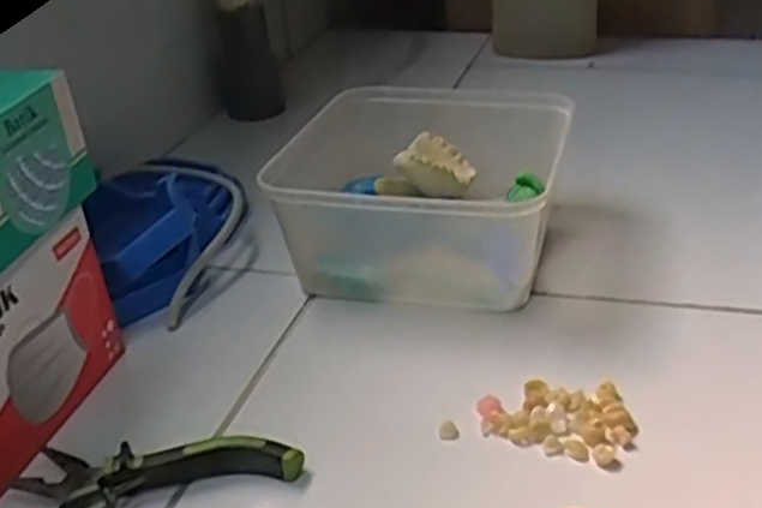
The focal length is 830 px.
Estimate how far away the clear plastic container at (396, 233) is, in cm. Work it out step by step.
Edge pixels: (258, 182), (555, 182)
Physical size ≈ 18.4 cm
Apparent size = 555 − 258 = 297 px
Distance = focal length × physical size ÷ apparent size = 830 × 18.4 ÷ 297 = 51.4 cm
